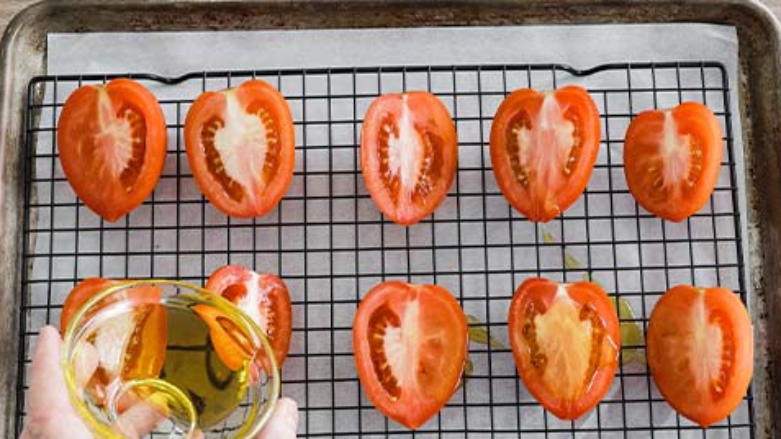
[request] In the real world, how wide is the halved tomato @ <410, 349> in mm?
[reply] 61
